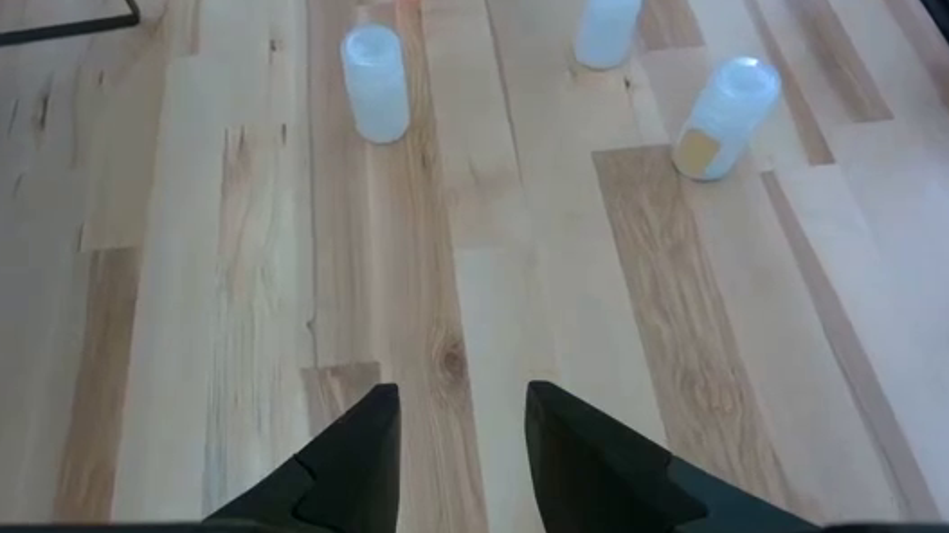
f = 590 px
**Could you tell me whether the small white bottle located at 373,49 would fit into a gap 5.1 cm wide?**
yep

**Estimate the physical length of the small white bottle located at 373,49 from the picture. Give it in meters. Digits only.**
0.065

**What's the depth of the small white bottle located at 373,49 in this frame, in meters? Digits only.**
0.304

